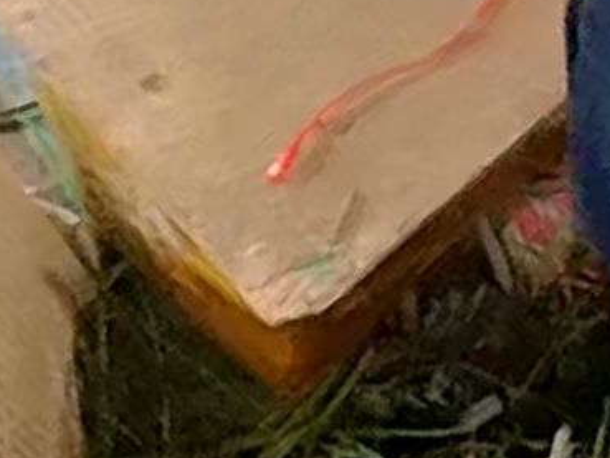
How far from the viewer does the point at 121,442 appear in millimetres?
869

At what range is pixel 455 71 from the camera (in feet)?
2.23

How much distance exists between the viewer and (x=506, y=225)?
3.154 feet

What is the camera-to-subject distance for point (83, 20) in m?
0.70

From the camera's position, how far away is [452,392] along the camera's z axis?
2.935 ft

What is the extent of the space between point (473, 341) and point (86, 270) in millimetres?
309

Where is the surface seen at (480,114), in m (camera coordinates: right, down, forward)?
(0.101, -0.066, 0.661)

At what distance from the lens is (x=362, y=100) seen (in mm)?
679

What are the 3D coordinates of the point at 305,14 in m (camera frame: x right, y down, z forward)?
(0.000, -0.133, 0.709)

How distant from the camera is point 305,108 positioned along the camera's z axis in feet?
2.25

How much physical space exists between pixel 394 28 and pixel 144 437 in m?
0.36

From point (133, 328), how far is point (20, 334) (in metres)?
0.15

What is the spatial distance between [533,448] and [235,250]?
325 mm

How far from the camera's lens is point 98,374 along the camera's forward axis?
903 millimetres

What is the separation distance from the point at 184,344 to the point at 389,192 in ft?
1.08

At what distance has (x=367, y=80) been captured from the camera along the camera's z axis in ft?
2.25

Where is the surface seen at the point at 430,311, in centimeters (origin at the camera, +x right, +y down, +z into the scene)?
(10.1, 6.5, 92.8)
